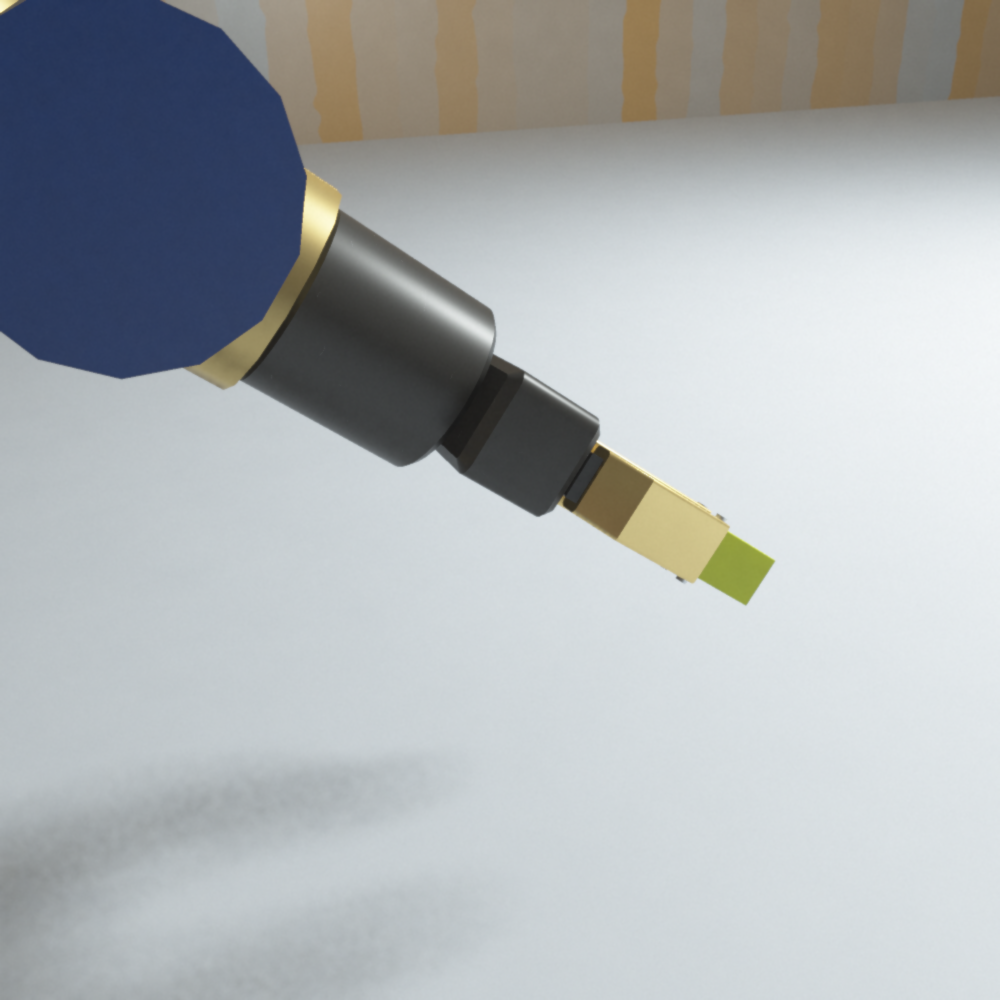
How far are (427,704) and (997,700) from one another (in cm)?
29.5

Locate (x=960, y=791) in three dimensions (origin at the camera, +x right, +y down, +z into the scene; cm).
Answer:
(21.0, 13.3, 46.4)

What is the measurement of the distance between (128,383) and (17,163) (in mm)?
811

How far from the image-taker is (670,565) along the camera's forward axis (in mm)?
373

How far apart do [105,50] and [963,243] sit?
1536 millimetres

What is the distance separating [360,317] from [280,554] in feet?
1.25

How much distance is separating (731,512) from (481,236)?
1089 millimetres

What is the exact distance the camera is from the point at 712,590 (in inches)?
24.89

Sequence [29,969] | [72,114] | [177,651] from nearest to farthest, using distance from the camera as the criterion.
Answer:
[72,114] → [29,969] → [177,651]

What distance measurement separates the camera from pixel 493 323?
14.50 inches

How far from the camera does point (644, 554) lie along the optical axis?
36.7 cm

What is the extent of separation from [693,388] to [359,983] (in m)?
0.70

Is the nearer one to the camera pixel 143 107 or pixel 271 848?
pixel 143 107

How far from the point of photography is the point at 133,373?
0.995 ft

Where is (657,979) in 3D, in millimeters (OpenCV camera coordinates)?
(59, 178, 377)

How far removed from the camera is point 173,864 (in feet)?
1.43

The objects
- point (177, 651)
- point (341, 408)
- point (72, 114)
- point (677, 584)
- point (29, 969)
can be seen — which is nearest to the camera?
point (72, 114)

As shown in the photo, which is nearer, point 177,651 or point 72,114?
point 72,114

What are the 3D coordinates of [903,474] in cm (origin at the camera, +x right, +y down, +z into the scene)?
(31.1, -2.0, 78.2)

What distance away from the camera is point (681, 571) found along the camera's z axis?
1.235ft

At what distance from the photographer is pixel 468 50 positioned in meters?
3.21

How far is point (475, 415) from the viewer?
0.35 meters

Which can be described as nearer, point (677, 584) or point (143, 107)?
point (143, 107)
